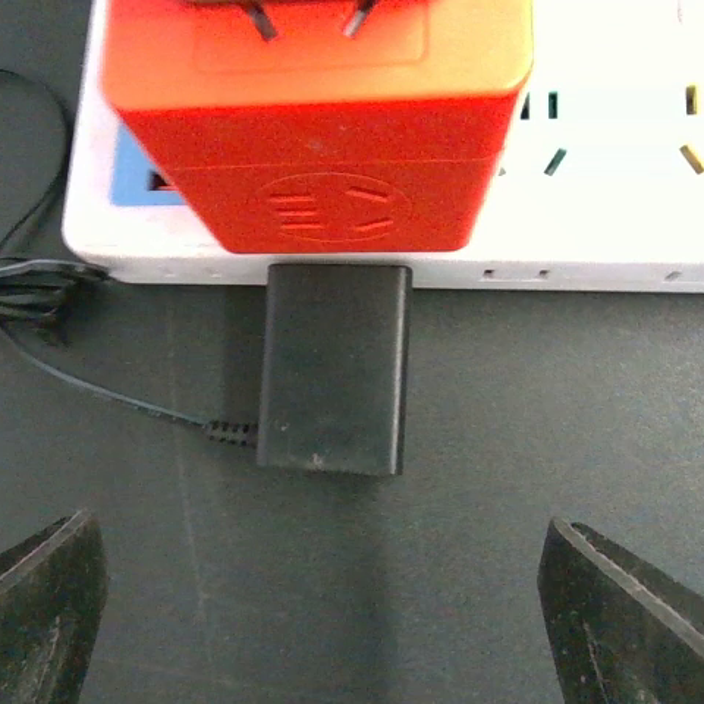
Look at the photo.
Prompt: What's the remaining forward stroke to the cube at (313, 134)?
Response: 0.012 metres

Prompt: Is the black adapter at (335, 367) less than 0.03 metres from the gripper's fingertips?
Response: No

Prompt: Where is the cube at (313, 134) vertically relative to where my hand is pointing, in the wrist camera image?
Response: Up: 0.065 metres

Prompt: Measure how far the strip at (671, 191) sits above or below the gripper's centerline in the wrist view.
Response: Up: 0.050 metres

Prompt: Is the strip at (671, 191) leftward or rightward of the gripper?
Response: Right

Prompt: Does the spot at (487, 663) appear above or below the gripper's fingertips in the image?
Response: Below

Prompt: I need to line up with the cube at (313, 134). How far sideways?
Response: Left: 0.002 metres

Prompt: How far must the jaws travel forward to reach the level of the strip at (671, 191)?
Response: 0.054 metres

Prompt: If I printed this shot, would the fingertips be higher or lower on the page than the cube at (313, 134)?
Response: Lower

